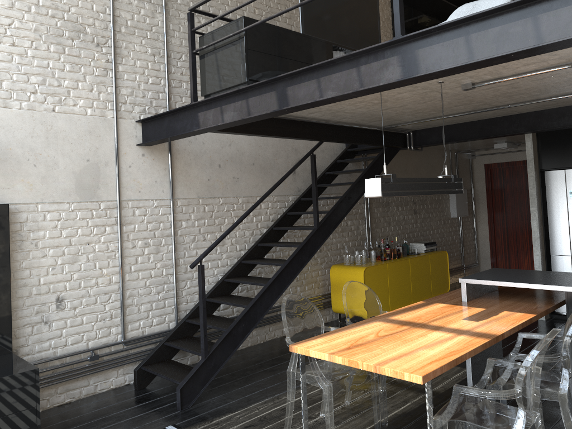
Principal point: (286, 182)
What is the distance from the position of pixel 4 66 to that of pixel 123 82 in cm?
103

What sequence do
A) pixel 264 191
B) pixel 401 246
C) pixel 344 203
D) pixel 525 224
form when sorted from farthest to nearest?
1. pixel 525 224
2. pixel 401 246
3. pixel 264 191
4. pixel 344 203

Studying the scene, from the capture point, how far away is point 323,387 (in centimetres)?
310

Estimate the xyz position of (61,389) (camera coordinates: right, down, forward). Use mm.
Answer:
(-1912, 1758, 4203)

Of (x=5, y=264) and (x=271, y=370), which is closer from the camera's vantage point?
(x=5, y=264)

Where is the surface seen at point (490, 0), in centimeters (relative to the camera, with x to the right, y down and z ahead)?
(148, -132, 358)

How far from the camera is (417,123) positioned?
5.52 metres

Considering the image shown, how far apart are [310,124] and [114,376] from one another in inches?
120

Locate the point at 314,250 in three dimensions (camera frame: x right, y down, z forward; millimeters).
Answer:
(296, 716, 5193)

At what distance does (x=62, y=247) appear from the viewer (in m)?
4.30

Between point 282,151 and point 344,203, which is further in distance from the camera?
point 282,151

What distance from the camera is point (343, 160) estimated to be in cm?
655

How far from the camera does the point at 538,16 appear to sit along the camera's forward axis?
2.27 m

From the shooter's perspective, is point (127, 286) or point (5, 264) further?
point (127, 286)

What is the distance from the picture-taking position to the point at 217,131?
4.28m

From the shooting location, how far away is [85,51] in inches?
179

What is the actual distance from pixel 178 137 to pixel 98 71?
102 centimetres

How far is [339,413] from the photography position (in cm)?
376

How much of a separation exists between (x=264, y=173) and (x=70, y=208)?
2.35m

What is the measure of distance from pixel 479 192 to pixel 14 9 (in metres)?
8.62

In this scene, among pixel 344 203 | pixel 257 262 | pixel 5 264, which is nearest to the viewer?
pixel 5 264

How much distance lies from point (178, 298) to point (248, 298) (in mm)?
746

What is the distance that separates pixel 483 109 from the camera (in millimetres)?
4982
